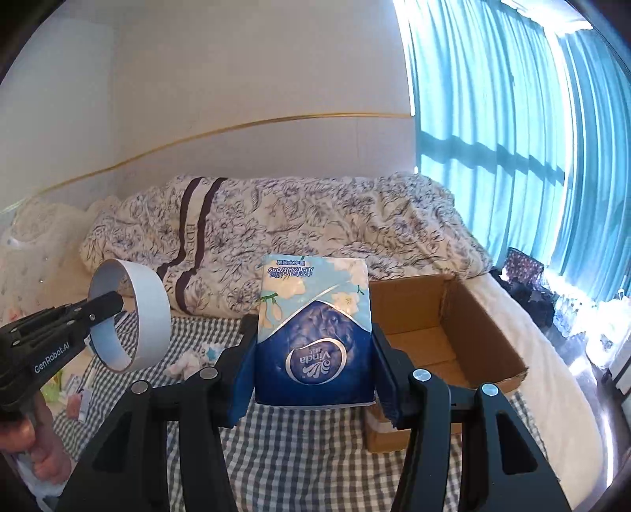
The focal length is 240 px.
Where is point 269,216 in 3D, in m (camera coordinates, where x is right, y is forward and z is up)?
(-0.165, 0.872, 0.178)

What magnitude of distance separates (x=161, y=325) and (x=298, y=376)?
92 millimetres

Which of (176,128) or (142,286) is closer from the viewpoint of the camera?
(142,286)

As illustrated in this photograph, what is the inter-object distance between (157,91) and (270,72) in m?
0.79

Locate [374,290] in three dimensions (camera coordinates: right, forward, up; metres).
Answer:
(0.115, 0.462, -0.048)

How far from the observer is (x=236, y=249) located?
81.4 centimetres

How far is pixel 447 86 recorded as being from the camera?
101.2 centimetres

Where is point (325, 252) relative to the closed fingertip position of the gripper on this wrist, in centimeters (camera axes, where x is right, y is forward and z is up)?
(3.1, 59.4, 7.3)

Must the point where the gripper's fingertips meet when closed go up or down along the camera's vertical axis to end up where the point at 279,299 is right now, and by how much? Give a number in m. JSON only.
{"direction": "up", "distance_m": 0.021}

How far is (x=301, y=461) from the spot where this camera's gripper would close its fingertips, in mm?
319

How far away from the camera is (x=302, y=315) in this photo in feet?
0.34

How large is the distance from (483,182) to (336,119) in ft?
3.37

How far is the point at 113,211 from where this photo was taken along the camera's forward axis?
883mm

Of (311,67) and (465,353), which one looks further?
(311,67)

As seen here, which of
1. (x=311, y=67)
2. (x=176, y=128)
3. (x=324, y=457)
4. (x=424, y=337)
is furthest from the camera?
(x=176, y=128)

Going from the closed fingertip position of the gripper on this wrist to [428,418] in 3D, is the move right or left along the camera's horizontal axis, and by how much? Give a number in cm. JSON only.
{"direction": "right", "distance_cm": 3.1}

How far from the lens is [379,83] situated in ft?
3.31

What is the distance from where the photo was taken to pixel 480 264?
613 millimetres

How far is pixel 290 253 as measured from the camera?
2.426 feet

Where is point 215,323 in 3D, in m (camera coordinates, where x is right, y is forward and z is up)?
(-0.276, 0.622, -0.160)

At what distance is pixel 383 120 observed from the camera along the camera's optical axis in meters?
1.11

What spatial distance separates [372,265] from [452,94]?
4.310ft

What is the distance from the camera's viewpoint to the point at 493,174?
1212 millimetres

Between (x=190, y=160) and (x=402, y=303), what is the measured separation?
1.39 meters

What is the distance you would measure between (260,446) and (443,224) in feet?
2.51

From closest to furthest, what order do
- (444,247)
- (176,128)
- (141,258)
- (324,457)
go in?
(324,457) < (444,247) < (141,258) < (176,128)

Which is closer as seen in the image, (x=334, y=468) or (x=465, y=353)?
(x=334, y=468)
